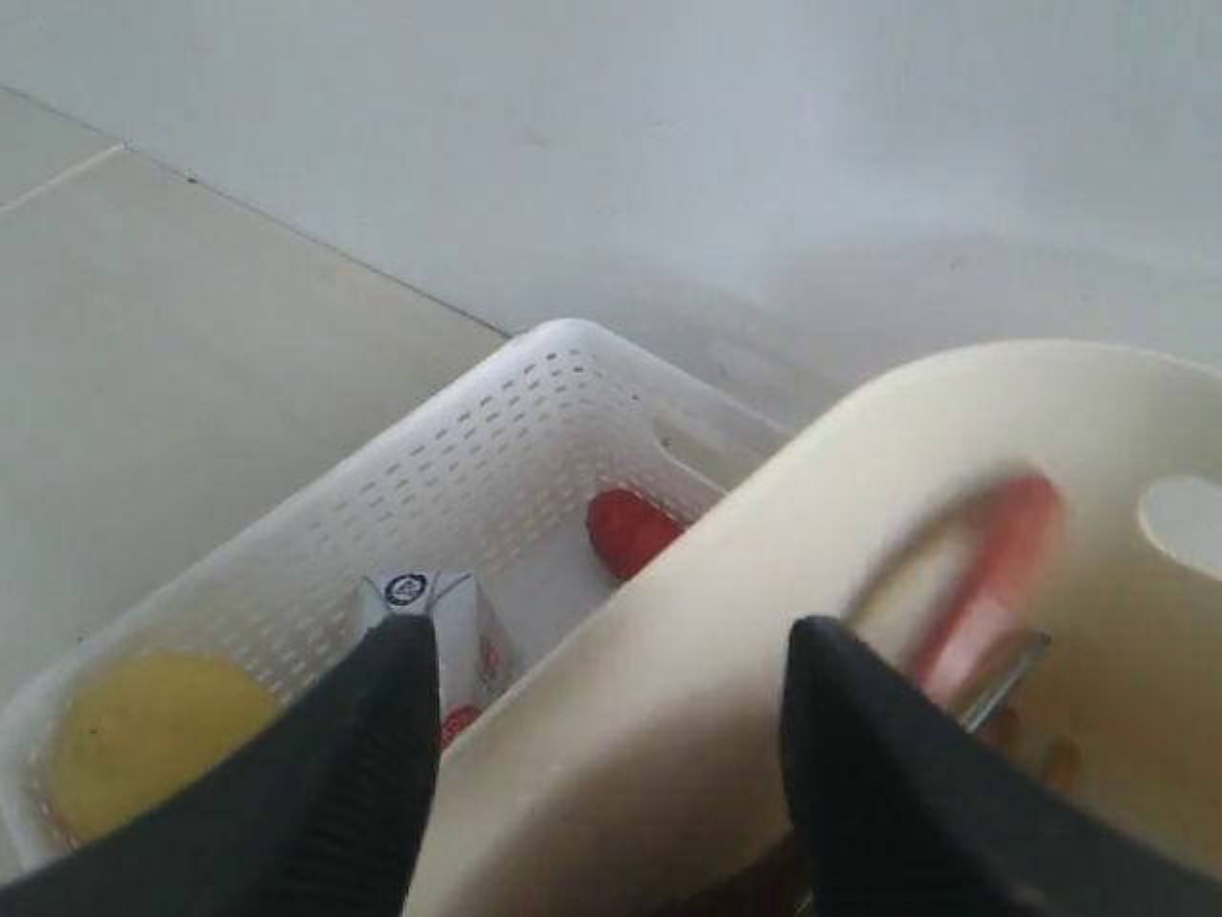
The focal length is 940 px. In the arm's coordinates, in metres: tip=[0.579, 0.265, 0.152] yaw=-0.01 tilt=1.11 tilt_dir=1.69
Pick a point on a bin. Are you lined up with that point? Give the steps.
Bin: pixel (764, 629)
Going straight down, the gripper lands: below the picture
Offset right in the picture ~ 0.015 m
Offset up in the picture ~ 0.053 m
Picture right, in the arm's axes = (cos(yaw), sin(yaw)) = (cos(-0.01), sin(-0.01)) = (1.000, -0.010)
Picture up, in the arm's axes = (-sin(yaw), cos(yaw)) = (0.010, 1.000)
Move = offset right * picture right + offset up * picture up = 0.015 * (1.000, -0.010) + 0.053 * (0.010, 1.000) = (0.016, 0.053) m
Goal = tip + move = (0.579, 0.265) + (0.016, 0.053) = (0.595, 0.318) m
Length of the move = sqrt(0.016**2 + 0.053**2) = 0.055 m
Lined up (within 0.02 m)? 0.055 >= 0.02, so no
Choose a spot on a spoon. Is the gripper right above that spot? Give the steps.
Spoon: pixel (984, 572)
Going straight down, the gripper lands: below the picture
Offset right in the picture ~ 0.070 m
Offset up in the picture ~ 0.078 m
Picture right, in the arm's axes = (cos(yaw), sin(yaw)) = (cos(-0.01), sin(-0.01)) = (1.000, -0.010)
Picture up, in the arm's axes = (-sin(yaw), cos(yaw)) = (0.010, 1.000)
Move = offset right * picture right + offset up * picture up = 0.070 * (1.000, -0.010) + 0.078 * (0.010, 1.000) = (0.071, 0.077) m
Goal = tip + move = (0.579, 0.265) + (0.071, 0.077) = (0.650, 0.342) m
Length of the move = sqrt(0.071**2 + 0.077**2) = 0.105 m
Lined up (within 0.02 m)? 0.105 >= 0.02, so no
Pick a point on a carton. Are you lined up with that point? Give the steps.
Carton: pixel (459, 646)
Going straight down, the gripper lands: below the picture
Offset right in the picture ~ -0.085 m
Offset up in the picture ~ 0.094 m
Picture right, in the arm's axes = (cos(yaw), sin(yaw)) = (cos(-0.01), sin(-0.01)) = (1.000, -0.010)
Picture up, in the arm's axes = (-sin(yaw), cos(yaw)) = (0.010, 1.000)
Move = offset right * picture right + offset up * picture up = -0.085 * (1.000, -0.010) + 0.094 * (0.010, 1.000) = (-0.084, 0.095) m
Goal = tip + move = (0.579, 0.265) + (-0.084, 0.095) = (0.495, 0.360) m
Length of the move = sqrt((-0.084)**2 + 0.095**2) = 0.127 m
Lined up (within 0.02 m)? 0.127 >= 0.02, so no
